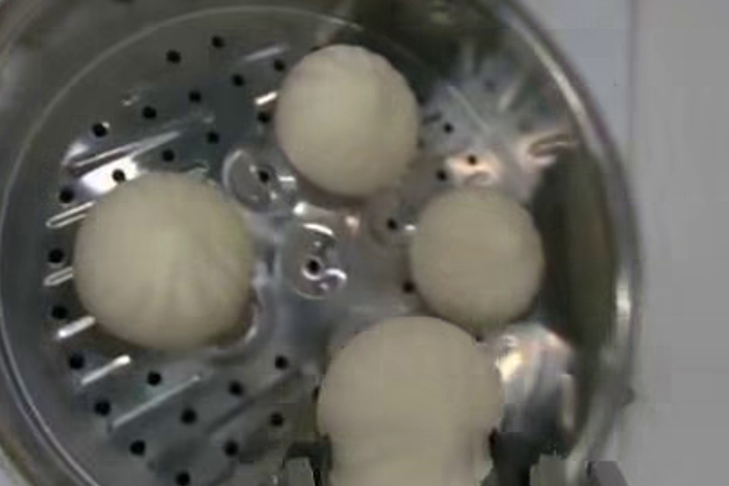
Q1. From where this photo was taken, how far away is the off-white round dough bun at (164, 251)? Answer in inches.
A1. 9.3 inches.

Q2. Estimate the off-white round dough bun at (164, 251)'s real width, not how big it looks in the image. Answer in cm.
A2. 7.2 centimetres.

